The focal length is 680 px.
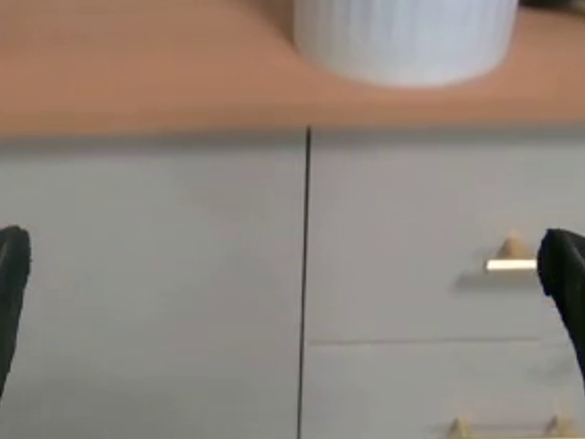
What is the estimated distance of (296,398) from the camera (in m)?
0.560

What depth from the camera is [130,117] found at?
369 mm

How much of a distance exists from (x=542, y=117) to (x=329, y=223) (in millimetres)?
139

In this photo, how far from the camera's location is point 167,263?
45.7 cm

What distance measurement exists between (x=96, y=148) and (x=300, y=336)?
21.4 cm

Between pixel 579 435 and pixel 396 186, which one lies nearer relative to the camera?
pixel 396 186

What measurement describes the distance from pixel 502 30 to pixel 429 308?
0.203m

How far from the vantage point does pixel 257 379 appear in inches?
21.30

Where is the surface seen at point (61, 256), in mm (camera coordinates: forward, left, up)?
(449, 157, -25)

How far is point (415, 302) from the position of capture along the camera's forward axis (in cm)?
49.8

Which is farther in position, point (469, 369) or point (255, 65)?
point (469, 369)

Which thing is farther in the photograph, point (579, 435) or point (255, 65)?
point (579, 435)

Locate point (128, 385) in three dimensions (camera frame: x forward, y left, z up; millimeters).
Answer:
(537, 134, -135)

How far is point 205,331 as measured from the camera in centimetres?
50.3

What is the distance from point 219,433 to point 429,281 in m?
0.236

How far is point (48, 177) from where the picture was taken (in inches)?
16.05

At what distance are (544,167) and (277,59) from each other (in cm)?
17.5

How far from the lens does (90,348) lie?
0.508m

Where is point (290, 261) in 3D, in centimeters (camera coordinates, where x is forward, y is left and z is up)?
(46.3, 0.2, -2.9)

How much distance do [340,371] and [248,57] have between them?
10.27 inches

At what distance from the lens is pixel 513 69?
0.408 m
